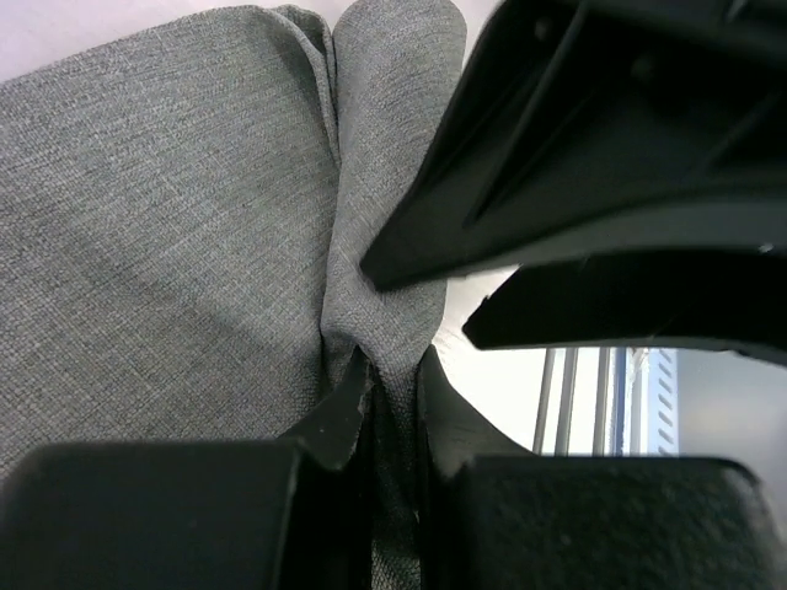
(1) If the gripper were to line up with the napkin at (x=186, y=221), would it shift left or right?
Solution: Left.
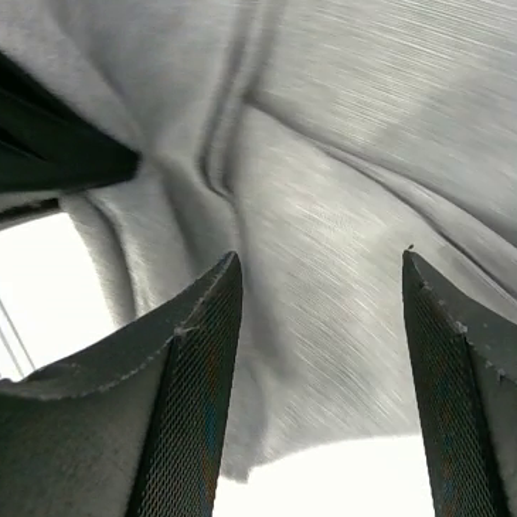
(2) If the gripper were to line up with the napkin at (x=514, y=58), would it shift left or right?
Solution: Right.
